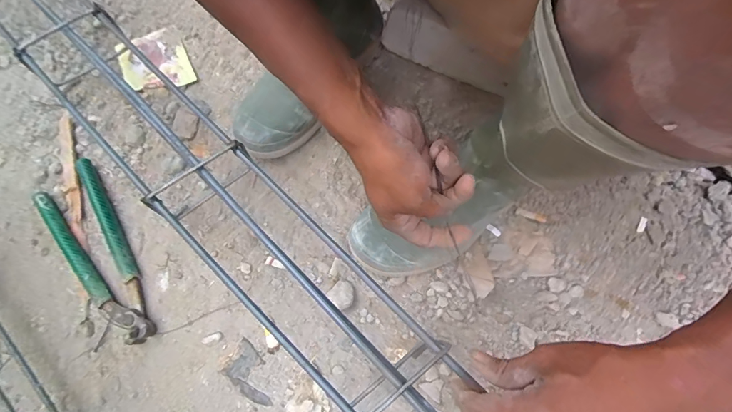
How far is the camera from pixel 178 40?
1.966 feet

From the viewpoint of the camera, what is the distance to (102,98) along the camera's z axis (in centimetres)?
57.3

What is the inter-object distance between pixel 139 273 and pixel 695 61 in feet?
1.727

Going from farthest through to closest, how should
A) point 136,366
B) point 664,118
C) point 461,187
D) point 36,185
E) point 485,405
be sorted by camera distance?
point 36,185, point 136,366, point 461,187, point 485,405, point 664,118

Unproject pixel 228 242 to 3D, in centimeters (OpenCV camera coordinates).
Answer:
(-16.9, 4.5, 49.2)

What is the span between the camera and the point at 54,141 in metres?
0.550

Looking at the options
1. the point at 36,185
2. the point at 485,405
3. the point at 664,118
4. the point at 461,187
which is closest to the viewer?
the point at 664,118

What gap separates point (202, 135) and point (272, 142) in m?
0.119

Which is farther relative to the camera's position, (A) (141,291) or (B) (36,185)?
(B) (36,185)

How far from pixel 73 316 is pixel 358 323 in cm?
32.7

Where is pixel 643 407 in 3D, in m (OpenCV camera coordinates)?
(0.167, 0.121, 0.240)

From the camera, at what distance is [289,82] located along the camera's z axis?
0.963 ft

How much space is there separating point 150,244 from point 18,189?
0.652ft

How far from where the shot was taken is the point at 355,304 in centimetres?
45.9

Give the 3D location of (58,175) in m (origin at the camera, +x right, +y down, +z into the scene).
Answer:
(-0.401, -0.040, 0.521)

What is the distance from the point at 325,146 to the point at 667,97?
0.426 meters

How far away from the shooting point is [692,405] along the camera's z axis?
23.4 centimetres

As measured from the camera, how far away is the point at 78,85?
0.575 metres

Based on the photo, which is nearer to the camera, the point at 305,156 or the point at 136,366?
the point at 136,366

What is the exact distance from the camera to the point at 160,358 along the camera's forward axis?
0.445 metres

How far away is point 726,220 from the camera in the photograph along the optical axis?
497 millimetres

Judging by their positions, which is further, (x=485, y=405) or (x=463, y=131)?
(x=463, y=131)

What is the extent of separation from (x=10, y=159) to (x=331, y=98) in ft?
1.677
